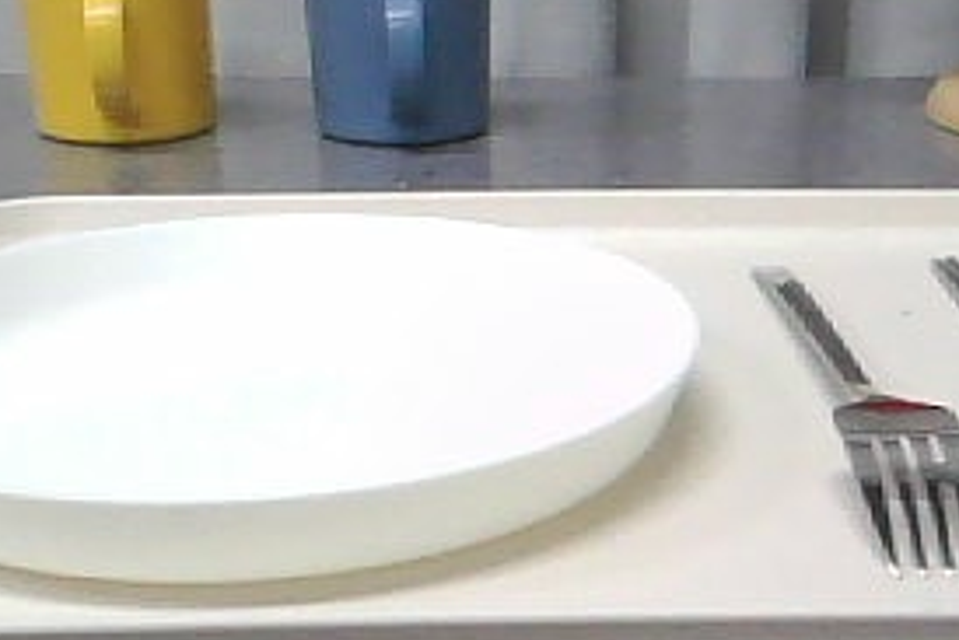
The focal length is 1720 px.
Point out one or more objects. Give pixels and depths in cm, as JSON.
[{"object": "blue enamel mug", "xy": [400, 22], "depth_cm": 60.3}, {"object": "yellow enamel mug", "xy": [117, 26], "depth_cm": 60.6}]
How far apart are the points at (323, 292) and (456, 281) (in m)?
0.04
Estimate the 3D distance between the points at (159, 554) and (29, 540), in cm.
2.2
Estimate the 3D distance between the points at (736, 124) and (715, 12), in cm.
5.0
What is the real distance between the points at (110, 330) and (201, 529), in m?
0.16
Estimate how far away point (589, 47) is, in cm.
76.9
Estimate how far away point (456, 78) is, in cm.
63.2
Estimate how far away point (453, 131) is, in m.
0.64
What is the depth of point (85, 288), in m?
0.42
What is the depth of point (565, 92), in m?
0.77
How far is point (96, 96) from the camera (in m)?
0.62
